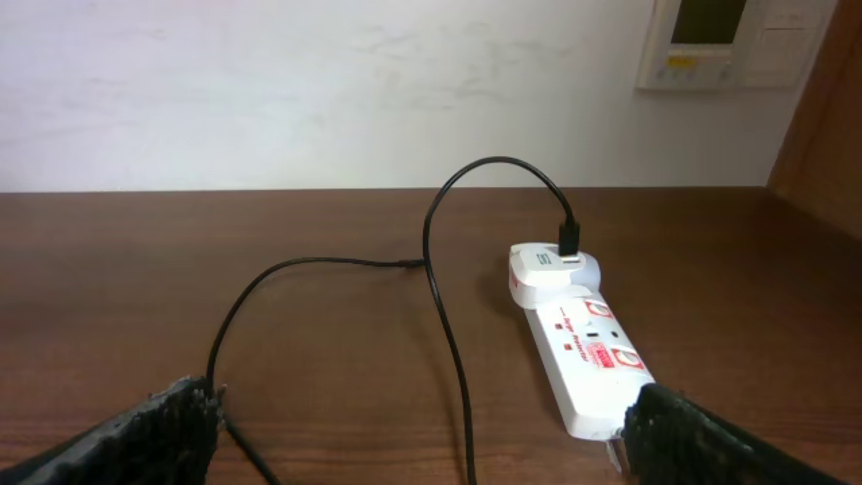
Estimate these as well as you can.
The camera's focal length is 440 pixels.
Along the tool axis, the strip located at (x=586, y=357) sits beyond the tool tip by 16.9cm.
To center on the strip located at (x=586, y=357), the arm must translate right.
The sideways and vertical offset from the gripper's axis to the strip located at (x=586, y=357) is 10.9cm to the right and 12.7cm down.
